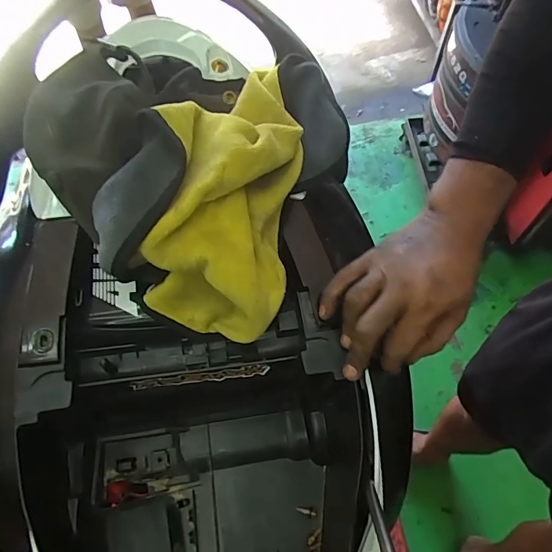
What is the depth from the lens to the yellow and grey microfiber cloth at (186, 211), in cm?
38.3
